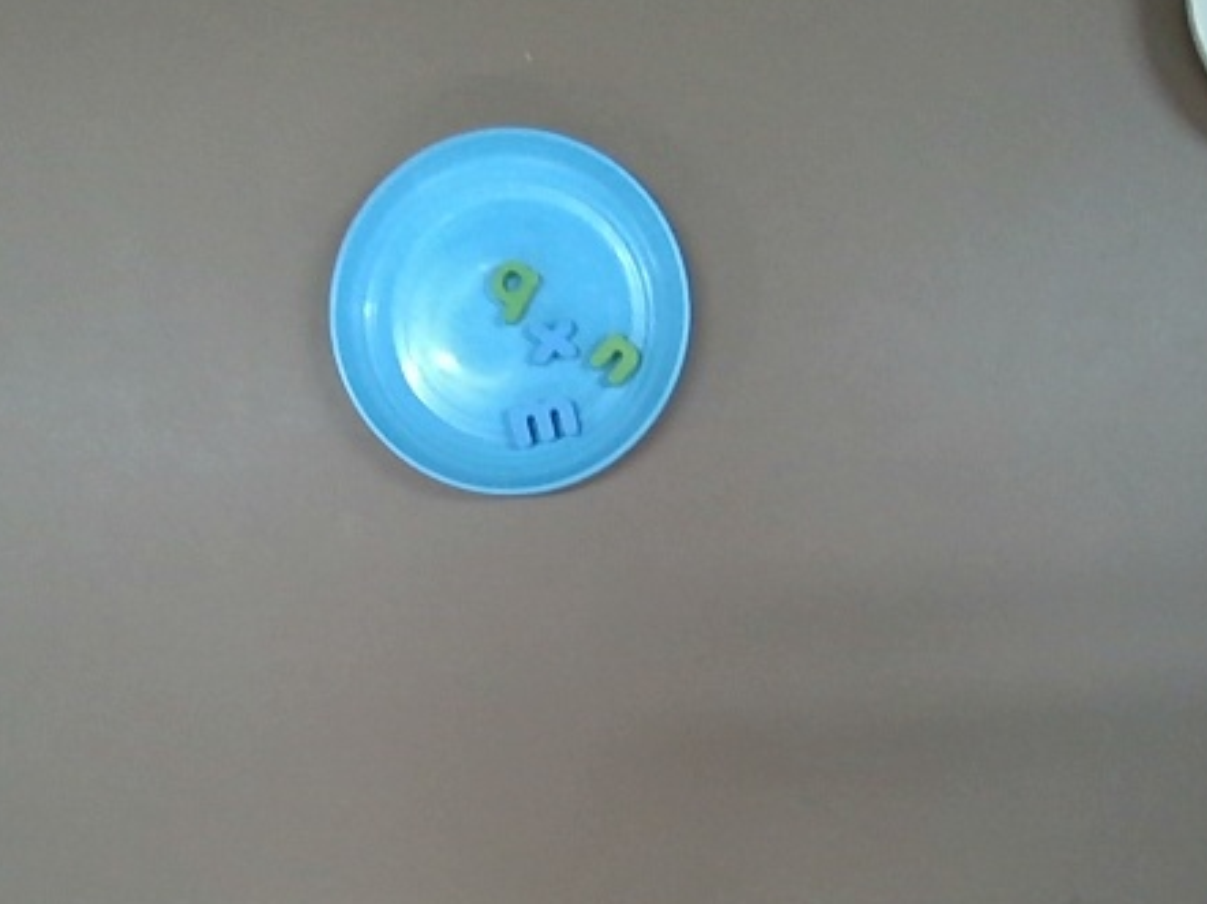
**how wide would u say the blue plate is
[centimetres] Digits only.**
20.0

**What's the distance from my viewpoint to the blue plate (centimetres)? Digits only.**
60.2

